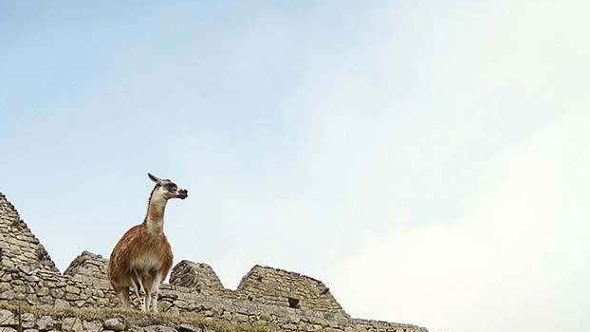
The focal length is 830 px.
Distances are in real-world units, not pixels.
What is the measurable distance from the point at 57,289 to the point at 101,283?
68 cm

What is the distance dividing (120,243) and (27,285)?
2.01 meters

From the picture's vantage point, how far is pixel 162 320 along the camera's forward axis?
8.43 metres

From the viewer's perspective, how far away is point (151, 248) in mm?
10525

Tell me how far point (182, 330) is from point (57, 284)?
4.37m

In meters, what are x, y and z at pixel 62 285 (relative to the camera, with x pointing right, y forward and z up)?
(-3.29, 12.16, -1.69)

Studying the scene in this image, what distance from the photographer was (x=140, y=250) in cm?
1049

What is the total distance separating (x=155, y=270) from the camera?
10.5m

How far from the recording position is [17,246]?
42.5ft

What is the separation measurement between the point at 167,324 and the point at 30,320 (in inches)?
49.9

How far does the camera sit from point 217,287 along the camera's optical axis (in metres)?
13.9

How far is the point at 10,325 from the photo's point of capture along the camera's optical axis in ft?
25.5

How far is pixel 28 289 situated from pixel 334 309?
17.9 ft

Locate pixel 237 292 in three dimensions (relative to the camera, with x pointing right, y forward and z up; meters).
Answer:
(-0.95, 14.15, -2.11)

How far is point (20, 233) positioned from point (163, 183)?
352 cm

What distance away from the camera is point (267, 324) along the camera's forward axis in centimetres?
1274

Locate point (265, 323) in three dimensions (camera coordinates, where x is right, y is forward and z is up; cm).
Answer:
(-44, 1281, -238)

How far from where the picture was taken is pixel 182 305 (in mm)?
12469
